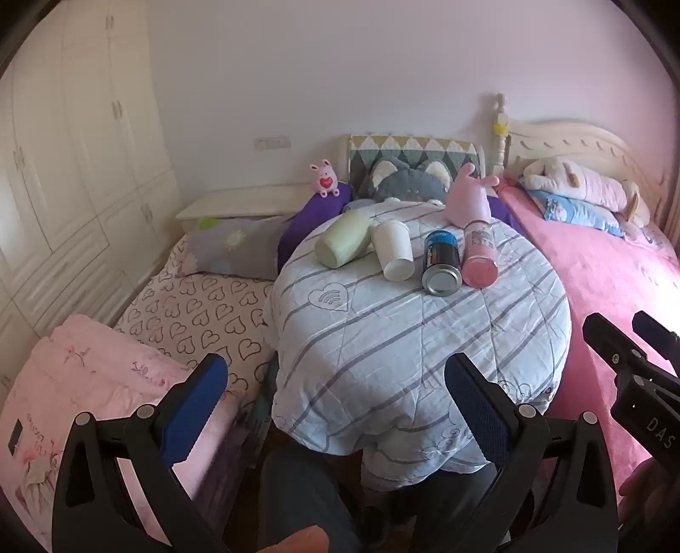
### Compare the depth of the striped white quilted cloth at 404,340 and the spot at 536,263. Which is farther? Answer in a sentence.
Between the striped white quilted cloth at 404,340 and the spot at 536,263, the object deeper in the scene is the spot at 536,263.

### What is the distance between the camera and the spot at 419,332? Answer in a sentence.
Relative to the camera, the spot at 419,332 sits at a depth of 35.0 centimeters.

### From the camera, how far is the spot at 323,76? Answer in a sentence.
The distance between the lens and the spot at 323,76 is 112.2 centimeters.

